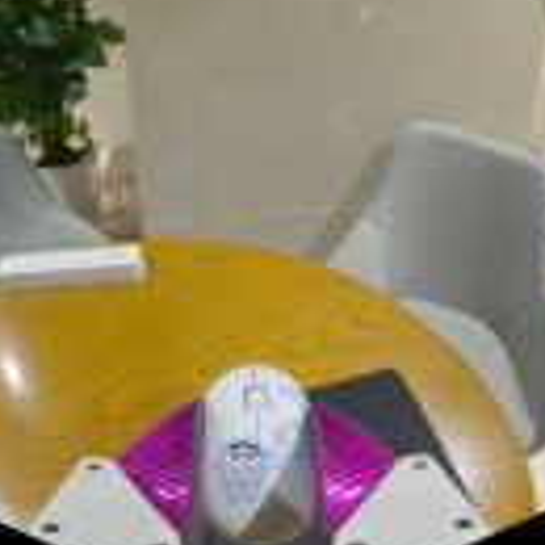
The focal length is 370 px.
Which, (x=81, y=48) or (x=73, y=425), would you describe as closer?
(x=73, y=425)

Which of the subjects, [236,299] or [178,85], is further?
[178,85]

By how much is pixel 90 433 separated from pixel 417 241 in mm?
880

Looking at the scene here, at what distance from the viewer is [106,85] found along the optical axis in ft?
9.643

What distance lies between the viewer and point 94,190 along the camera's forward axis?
169.9cm

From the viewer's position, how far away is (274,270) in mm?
509

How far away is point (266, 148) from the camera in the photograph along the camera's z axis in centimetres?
91.2

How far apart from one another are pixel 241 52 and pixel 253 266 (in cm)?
55.4

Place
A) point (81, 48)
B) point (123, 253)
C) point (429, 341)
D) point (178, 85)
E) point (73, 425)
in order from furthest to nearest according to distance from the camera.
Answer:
1. point (81, 48)
2. point (178, 85)
3. point (123, 253)
4. point (429, 341)
5. point (73, 425)

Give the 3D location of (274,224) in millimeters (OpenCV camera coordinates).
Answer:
(7, -140, 1060)

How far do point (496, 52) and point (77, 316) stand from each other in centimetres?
134.1

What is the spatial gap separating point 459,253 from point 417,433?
738mm

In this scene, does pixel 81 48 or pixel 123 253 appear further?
pixel 81 48

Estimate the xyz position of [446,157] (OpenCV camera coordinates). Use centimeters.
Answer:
(45.7, -29.9, 85.0)

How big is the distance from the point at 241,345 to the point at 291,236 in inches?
28.98

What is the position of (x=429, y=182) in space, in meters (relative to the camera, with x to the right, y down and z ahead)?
(0.412, -0.233, 0.878)

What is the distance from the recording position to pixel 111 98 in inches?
119.15

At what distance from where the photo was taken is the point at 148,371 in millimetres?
360

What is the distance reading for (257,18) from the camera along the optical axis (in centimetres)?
70.0

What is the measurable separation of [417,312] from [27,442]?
92.4 cm

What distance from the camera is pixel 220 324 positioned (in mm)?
421

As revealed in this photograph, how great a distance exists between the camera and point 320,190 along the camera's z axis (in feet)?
3.391

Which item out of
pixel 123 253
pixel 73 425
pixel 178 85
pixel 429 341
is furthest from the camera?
pixel 178 85
